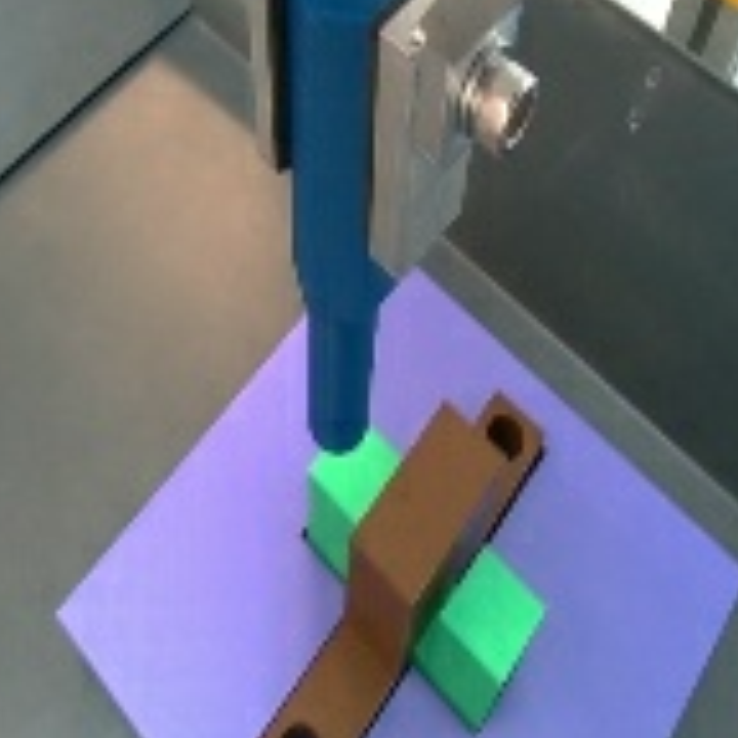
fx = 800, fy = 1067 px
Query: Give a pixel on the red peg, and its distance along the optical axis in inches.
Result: No red peg visible.
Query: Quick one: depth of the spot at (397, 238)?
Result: 5.4 inches.
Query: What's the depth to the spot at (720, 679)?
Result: 16.7 inches.
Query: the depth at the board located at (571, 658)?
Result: 14.5 inches.
